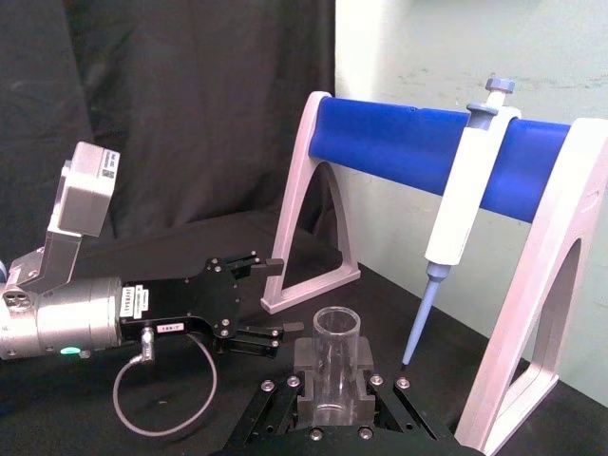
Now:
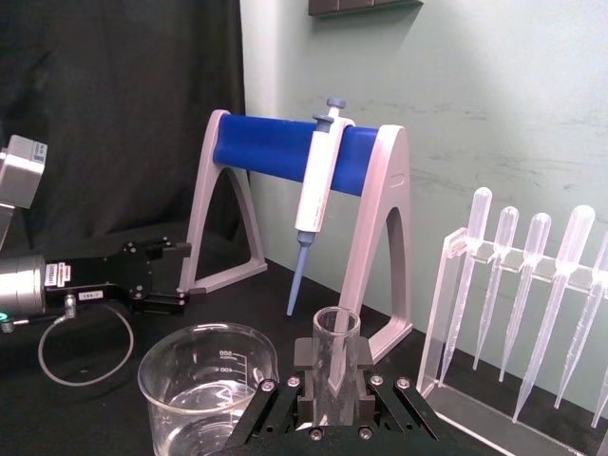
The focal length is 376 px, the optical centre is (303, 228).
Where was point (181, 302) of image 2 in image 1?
[275, 343]
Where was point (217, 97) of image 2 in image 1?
[304, 72]
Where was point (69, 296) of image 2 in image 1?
[147, 330]
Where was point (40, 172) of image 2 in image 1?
[108, 193]
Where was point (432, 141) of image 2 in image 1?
hidden
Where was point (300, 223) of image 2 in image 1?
[434, 252]
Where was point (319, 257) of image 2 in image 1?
[409, 254]
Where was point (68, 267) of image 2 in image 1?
[146, 292]
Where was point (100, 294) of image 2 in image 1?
[180, 326]
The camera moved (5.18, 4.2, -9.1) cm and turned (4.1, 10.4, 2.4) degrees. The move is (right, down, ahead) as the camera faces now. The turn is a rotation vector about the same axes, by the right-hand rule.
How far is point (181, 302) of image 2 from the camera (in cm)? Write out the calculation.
Match in image 1: (275, 343)
Lens distortion: small
With the camera's turn undone = (275, 343) rotated by (-4.1, -10.4, -2.4) degrees = (209, 380)
Shift in y = 380 - 302 = 78 px
Pixels from centre = 380 - 228 = 152 px
Depth = (focal length * move down - pixels from centre * move ahead) / shift = (376 * 4.2 - 152 * (-9.1)) / 78 = (1579.2 - (-1383.2)) / 78 = 2962.4 / 78 = 38.0 cm
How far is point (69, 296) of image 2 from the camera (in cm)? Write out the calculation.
Match in image 1: (147, 330)
Lens distortion: small
With the camera's turn undone = (147, 330) rotated by (-4.1, -10.4, -2.4) degrees = (60, 380)
Shift in y = 380 - 296 = 84 px
Pixels from centre = 380 - 228 = 152 px
Depth = (focal length * move down - pixels from centre * move ahead) / shift = (376 * 4.2 - 152 * (-9.1)) / 84 = (1579.2 - (-1383.2)) / 84 = 2962.4 / 84 = 35.3 cm
